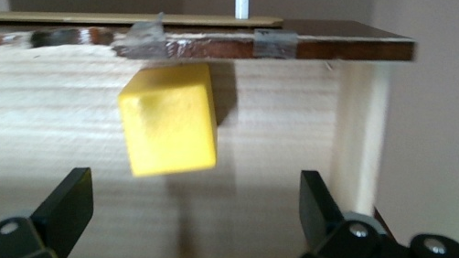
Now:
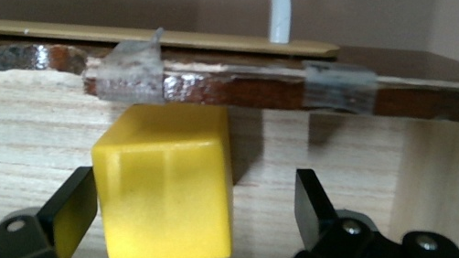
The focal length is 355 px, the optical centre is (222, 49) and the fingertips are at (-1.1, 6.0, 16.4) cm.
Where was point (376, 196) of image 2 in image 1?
[321, 128]
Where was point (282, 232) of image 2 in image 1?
[255, 159]
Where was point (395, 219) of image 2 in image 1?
[335, 144]
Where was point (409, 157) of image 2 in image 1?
[341, 97]
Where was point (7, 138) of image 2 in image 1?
[45, 101]
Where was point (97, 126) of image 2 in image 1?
[114, 88]
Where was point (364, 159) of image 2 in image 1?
[311, 101]
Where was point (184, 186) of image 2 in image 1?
[181, 118]
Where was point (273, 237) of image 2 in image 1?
[249, 162]
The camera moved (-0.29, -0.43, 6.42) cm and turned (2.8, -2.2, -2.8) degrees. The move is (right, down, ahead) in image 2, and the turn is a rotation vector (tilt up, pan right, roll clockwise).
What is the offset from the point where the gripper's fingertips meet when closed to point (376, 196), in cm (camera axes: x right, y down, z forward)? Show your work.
In image 1: (321, 128)
Lens distortion: small
With the camera's turn undone = (321, 128) rotated by (-2.8, 2.2, 2.8) degrees = (333, 153)
Parallax in x = 333 - 376 = -43 px
Pixels from centre = 333 - 222 = 111 px
Depth = (focal length * move right - pixels from centre * move ahead) / parallax = (355 * (-0.29) - 111 * 6.42) / (-43) = (-102.95 - 712.62) / (-43) = -815.57 / (-43) = 19.0 cm
Right of the camera = (x - centre x) * depth / focal length = (376 - 222) * 19.0 / 355 = 8.2 cm
Down from the camera = (y - centre y) * depth / focal length = (196 - 49) * 19.0 / 355 = 7.9 cm
Offset = (right, down, depth) - fingertips = (8.2, 7.9, 19.0) - (-1.1, 6.0, 16.4) = (9.3, 1.9, 2.6) cm
Between the fingers? no
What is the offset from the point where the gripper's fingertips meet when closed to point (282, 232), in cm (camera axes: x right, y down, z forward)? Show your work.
In image 1: (255, 159)
Lens distortion: small
With the camera's turn undone = (255, 159) rotated by (-2.8, 2.2, 2.8) degrees = (264, 181)
Parallax in y = 181 - 232 = -51 px
Pixels from centre = 181 - 49 = 132 px
Depth = (focal length * move down - pixels from centre * move ahead) / parallax = (355 * (-0.43) - 132 * 6.42) / (-51) = (-152.65 - 847.44) / (-51) = -1000.09 / (-51) = 19.6 cm
Right of the camera = (x - centre x) * depth / focal length = (282 - 222) * 19.6 / 355 = 3.3 cm
Down from the camera = (y - centre y) * depth / focal length = (232 - 49) * 19.6 / 355 = 10.1 cm
Offset = (right, down, depth) - fingertips = (3.3, 10.1, 19.6) - (-1.1, 6.0, 16.4) = (4.4, 4.1, 3.2) cm
Between the fingers? no
